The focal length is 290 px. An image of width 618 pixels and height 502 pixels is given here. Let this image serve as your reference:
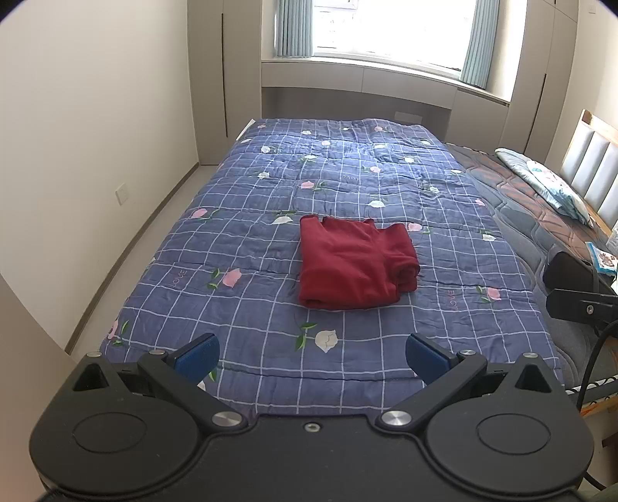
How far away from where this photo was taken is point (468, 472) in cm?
3.9

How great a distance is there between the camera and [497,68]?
5.220 ft

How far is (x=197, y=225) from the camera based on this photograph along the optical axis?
0.72 m

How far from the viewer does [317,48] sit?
6.679ft

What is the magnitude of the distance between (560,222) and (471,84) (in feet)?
5.28

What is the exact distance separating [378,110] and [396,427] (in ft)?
8.24

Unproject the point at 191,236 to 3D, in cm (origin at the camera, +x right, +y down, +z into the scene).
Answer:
(-30.9, -7.5, 68.5)

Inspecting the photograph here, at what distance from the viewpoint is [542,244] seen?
81.5cm

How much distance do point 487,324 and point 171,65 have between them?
211.4cm

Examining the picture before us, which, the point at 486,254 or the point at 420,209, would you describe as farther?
the point at 420,209

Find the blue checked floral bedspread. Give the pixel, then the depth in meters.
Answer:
(247, 247), 0.671 meters

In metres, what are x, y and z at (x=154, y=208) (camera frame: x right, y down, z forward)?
(-1.016, -0.368, 1.627)

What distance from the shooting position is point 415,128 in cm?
137.5

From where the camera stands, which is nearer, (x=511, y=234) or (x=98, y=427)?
(x=98, y=427)

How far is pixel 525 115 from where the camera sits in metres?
1.55

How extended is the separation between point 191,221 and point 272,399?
530 millimetres

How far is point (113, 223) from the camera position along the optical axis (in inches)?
48.95

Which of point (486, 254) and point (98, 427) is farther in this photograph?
point (486, 254)
